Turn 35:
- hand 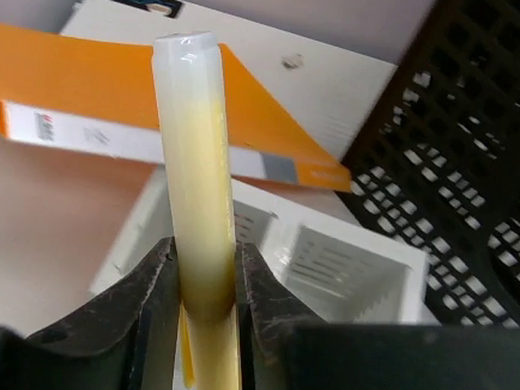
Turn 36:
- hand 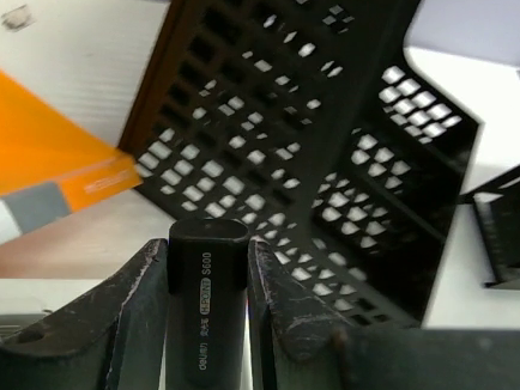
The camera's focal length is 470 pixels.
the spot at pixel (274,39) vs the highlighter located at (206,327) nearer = the highlighter located at (206,327)
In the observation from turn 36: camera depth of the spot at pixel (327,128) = 25cm
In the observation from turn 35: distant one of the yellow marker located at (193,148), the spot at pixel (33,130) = the spot at pixel (33,130)
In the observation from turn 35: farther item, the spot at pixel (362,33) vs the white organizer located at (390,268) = the spot at pixel (362,33)
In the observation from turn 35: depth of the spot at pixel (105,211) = 43cm
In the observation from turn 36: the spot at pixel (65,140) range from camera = 33cm
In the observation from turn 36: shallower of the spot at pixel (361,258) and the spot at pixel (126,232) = the spot at pixel (126,232)
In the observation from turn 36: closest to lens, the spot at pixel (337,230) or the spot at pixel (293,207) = the spot at pixel (293,207)
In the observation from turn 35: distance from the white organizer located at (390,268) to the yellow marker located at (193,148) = 23cm
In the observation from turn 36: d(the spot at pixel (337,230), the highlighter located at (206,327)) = 33cm
